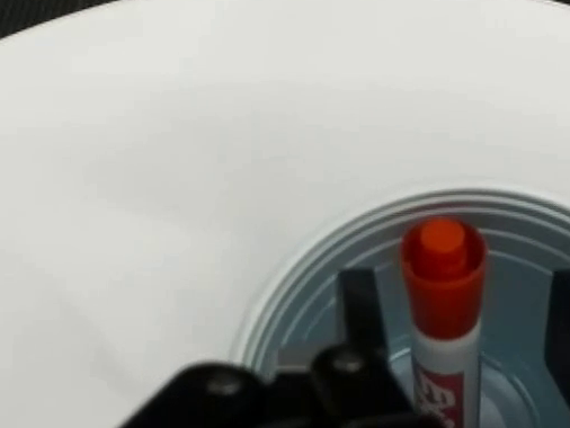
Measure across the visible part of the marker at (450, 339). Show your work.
Real span ≈ 1.5 cm
Edge pixels: (412, 339), (479, 339)
Apparent span = 479 − 412 = 67 px
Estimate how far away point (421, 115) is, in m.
0.299
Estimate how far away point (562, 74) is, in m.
0.297
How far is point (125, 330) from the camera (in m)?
0.290
